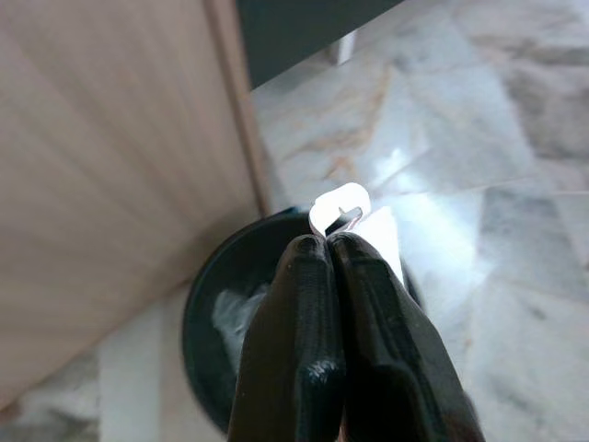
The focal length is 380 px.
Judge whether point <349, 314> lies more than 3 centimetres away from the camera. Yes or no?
yes
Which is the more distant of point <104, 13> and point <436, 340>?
point <104, 13>
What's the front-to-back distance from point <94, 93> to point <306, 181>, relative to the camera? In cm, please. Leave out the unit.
59.9
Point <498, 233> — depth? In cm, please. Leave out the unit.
81.0
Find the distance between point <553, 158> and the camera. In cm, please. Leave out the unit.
86.5
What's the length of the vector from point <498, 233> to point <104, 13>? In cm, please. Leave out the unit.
82.8
